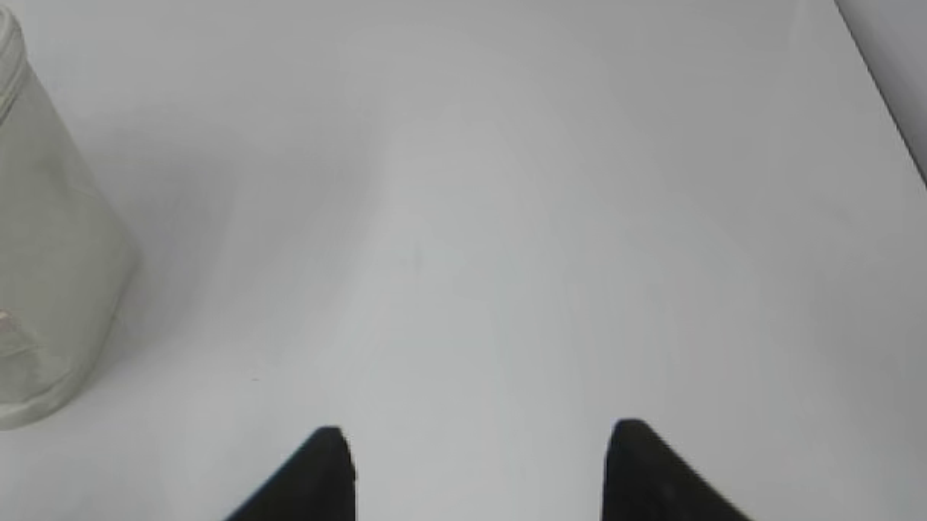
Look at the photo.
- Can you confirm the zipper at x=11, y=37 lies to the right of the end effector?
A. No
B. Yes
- A.
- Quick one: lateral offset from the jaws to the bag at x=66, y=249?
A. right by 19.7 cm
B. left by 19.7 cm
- B.
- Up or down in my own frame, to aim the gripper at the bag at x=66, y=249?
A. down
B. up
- A.
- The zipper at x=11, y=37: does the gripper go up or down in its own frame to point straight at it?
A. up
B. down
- A.
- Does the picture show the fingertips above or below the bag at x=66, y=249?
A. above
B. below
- B.
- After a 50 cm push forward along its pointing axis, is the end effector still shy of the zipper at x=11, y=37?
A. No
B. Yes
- A.
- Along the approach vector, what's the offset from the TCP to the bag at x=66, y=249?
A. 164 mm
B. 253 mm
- B.
